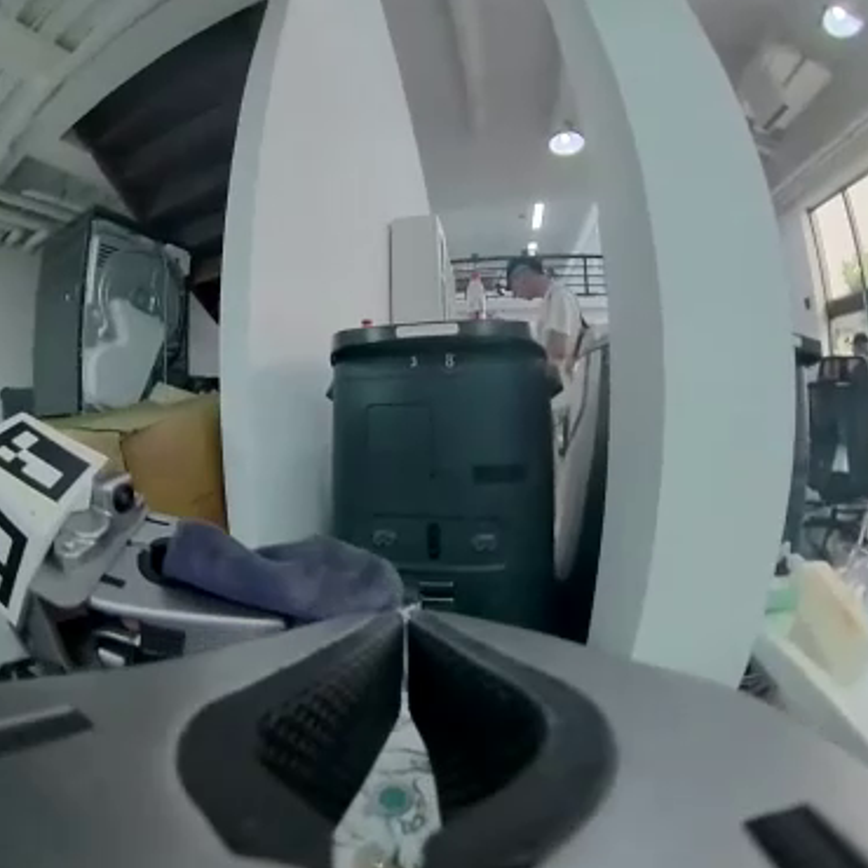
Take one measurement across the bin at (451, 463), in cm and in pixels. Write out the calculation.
True size: about 50.5 cm
Edge pixels: (331, 474), (551, 476)
Size in the image = sqrt((551 - 331)^2 + (476 - 474)^2) = 220 px
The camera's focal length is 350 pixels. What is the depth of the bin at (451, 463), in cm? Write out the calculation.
Distance = focal length * true size / size in the image = 350 * 50.5 / 220 = 80.3 cm
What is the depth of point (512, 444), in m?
0.724
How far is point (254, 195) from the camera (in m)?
0.710
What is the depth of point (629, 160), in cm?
36.9
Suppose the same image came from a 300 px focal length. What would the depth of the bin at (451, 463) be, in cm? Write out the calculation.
Distance = focal length * true size / size in the image = 300 * 50.5 / 220 = 68.9 cm
